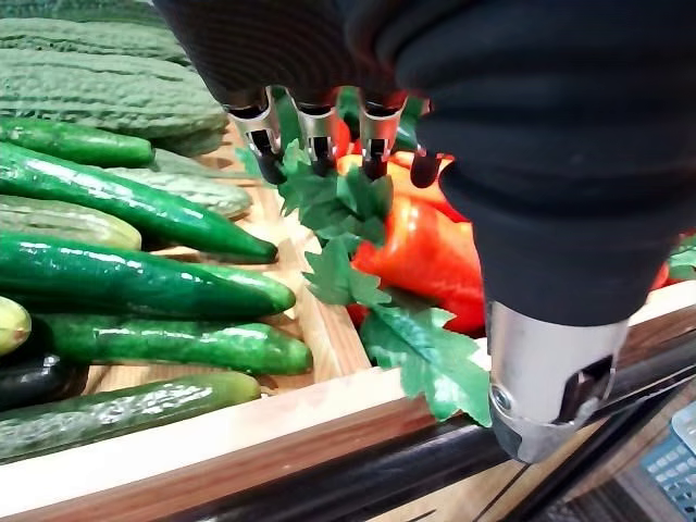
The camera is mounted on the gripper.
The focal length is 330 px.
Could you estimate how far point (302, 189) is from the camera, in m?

Looks like 0.168 m.

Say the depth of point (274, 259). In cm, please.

Estimated at 28.7 cm.

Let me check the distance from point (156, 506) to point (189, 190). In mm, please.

Close to 229 mm.

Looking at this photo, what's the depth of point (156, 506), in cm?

Point (156, 506) sits about 13.0 cm away.

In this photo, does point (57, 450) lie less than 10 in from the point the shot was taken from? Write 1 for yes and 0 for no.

1

